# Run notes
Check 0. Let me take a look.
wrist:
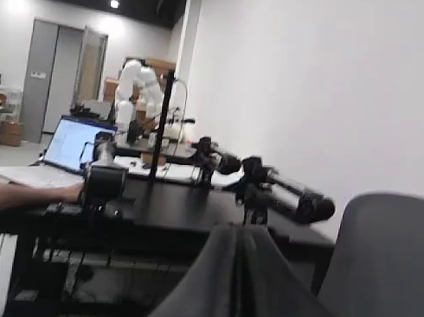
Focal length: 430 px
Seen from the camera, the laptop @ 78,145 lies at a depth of 1.8 m.
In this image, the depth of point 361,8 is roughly 1.6 m.
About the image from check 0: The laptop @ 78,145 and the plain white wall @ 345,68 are 1.1 m apart.
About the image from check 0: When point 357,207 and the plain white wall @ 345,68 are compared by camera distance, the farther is the plain white wall @ 345,68.
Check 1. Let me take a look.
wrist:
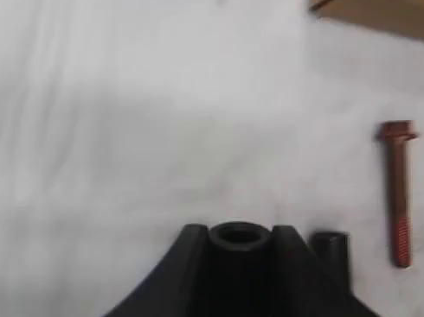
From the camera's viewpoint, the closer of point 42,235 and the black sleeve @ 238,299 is the black sleeve @ 238,299.
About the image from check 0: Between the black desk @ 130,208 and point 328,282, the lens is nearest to point 328,282.
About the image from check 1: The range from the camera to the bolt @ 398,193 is 0.2 m.
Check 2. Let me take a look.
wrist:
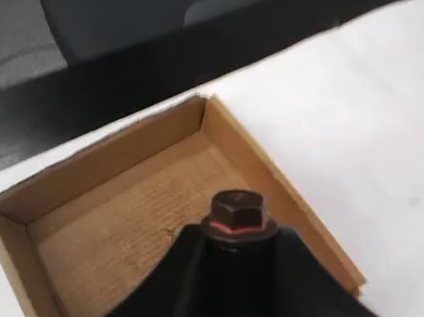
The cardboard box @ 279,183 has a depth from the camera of 0.3 m.
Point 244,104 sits 0.3 m from the camera.
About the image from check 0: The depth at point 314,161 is 1.7 m.
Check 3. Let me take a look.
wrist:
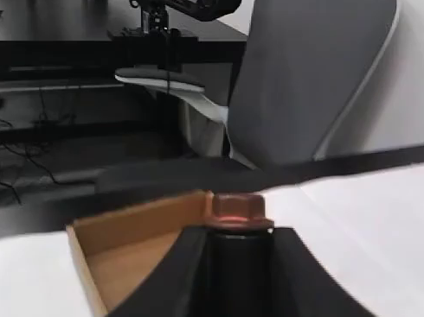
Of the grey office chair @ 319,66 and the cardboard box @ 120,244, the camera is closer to the cardboard box.
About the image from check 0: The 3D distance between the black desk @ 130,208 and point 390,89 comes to 1.0 m.
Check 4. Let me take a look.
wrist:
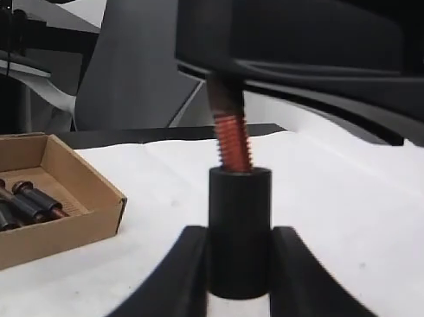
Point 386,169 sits 0.8 m from the camera.
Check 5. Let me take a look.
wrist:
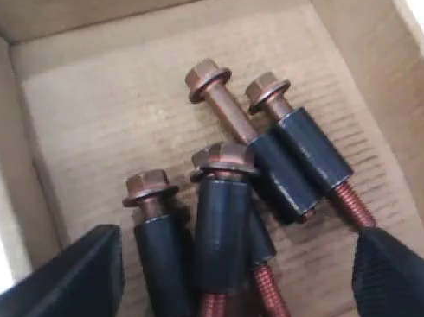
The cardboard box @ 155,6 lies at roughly 0.2 m from the camera.
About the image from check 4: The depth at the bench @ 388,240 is 0.6 m.
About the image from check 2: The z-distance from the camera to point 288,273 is 0.1 m.
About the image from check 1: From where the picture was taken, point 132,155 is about 0.2 m away.
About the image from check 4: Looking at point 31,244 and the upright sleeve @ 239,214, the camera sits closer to the upright sleeve @ 239,214.
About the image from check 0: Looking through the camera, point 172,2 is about 6.9 m away.
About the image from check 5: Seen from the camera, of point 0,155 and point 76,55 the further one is point 76,55.
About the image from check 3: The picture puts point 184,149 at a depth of 2.1 m.
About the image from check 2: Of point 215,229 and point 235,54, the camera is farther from point 235,54.
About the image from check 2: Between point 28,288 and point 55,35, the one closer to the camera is point 28,288.
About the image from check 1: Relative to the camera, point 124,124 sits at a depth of 0.2 m.
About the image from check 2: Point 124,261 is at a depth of 0.3 m.
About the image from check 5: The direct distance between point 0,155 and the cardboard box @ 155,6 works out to 0.1 m.
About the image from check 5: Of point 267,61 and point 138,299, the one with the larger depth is point 267,61.
